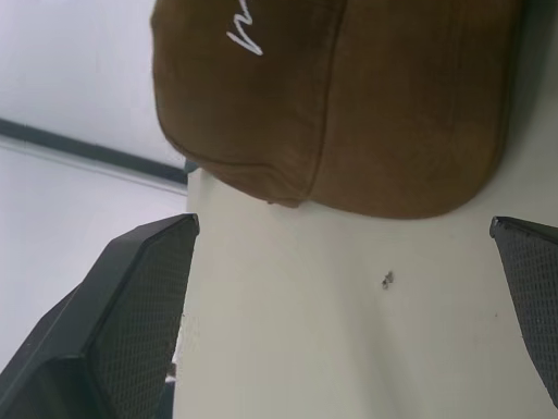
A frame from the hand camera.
Please report the distance between the lens and the spot at [518, 274]. Tell me briefly.
Answer:
Roughly 88 mm.
What depth would a depth sensor at the camera report for the spot at [120, 308]? Answer in a sentence.
Answer:
The spot at [120, 308] sits about 65 mm away.
Could you estimate how far the spot at [261, 147] is from the camera? Tell me briefly.
Answer:
Close to 234 mm.
How far away from the viewer does the spot at [382, 114] sit? Answer in a sentence.
Answer:
It's about 169 mm away.
Distance, the spot at [388, 93] to the spot at [518, 274]? Answer in a sentence.
Answer:
It comes to 98 mm.
Can you tell me which is farther away, the spot at [111, 342] or the spot at [388, 93]? Answer in a sentence.
Answer:
The spot at [388, 93] sits farther back.
